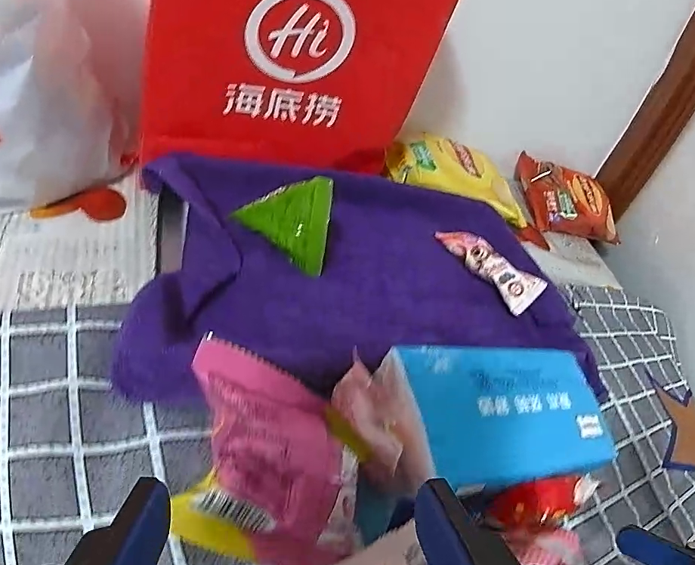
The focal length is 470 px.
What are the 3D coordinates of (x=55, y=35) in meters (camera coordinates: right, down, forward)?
(-0.185, -0.179, 0.237)

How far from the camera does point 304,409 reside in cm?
20.8

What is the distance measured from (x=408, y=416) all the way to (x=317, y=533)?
0.076 meters

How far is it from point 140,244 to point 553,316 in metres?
0.343

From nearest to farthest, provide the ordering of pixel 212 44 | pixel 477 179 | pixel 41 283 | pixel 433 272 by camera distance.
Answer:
pixel 41 283 → pixel 212 44 → pixel 433 272 → pixel 477 179

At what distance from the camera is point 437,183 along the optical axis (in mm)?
475

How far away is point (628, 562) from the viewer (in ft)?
0.849

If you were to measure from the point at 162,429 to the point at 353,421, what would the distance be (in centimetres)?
10.2

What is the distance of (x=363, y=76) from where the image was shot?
366mm

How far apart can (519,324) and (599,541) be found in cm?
19.4

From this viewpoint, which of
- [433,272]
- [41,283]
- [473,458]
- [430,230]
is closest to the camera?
[473,458]

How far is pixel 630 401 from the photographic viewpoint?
39.3cm

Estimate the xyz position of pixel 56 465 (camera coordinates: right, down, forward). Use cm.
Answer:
(-14.6, 8.8, 18.7)

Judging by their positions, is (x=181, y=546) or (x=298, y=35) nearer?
(x=181, y=546)

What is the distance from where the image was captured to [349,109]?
38.4 cm

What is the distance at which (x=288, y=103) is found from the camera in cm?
36.6

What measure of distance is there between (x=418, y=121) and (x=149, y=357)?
0.447 m

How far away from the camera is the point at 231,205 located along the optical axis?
1.237 ft

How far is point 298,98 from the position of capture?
1.198 ft

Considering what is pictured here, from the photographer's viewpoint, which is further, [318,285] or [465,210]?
[465,210]

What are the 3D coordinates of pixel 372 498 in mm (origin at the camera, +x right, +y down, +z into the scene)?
(14, 107, 216)

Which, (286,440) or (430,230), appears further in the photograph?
(430,230)

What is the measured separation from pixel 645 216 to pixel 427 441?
667 mm
